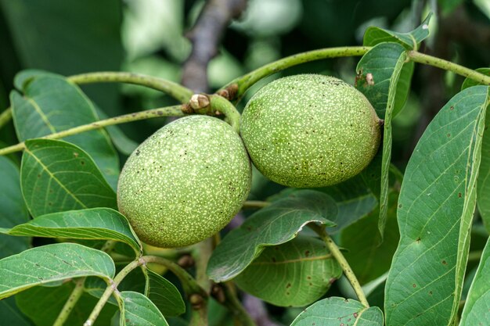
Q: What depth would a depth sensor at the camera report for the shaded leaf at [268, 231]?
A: I'd estimate 0.348 metres.
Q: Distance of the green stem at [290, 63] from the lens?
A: Close to 0.368 metres.
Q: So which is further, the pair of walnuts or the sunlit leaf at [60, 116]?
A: That would be the sunlit leaf.
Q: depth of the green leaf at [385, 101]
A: Close to 0.348 metres.
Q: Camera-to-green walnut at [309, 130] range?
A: Estimated at 0.334 metres.
